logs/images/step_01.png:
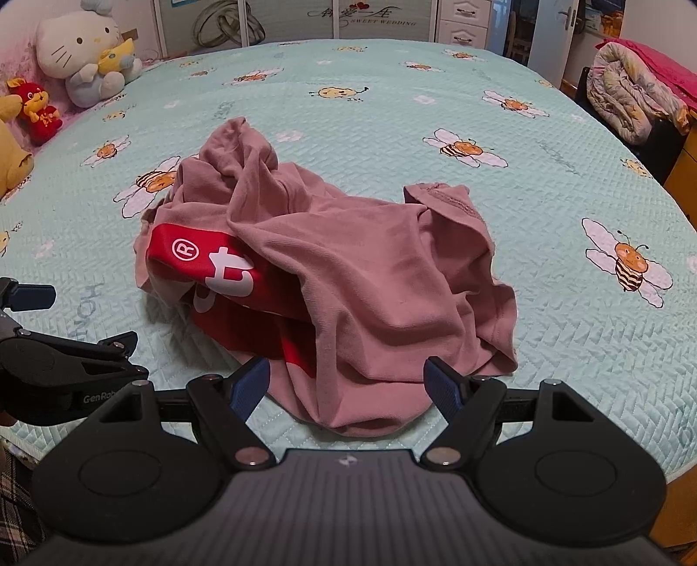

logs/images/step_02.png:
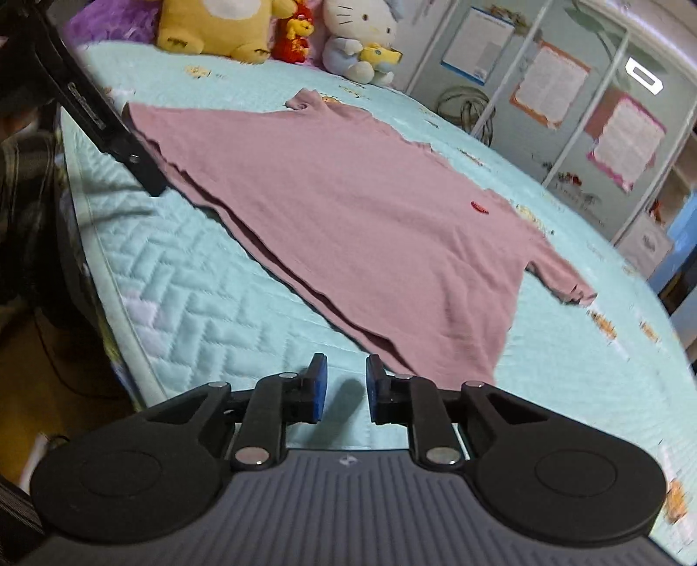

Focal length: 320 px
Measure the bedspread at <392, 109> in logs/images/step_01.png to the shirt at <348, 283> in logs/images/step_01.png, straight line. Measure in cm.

54.4

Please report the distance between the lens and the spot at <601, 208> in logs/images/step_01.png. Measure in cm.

42.0

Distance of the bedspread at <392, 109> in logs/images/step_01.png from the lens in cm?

61.6

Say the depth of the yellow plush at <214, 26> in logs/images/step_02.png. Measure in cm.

70.7

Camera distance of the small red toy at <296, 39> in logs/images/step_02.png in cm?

111.4

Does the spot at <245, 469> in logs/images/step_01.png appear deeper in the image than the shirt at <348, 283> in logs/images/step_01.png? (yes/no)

No.

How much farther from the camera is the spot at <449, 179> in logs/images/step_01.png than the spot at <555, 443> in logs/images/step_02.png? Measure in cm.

39.4

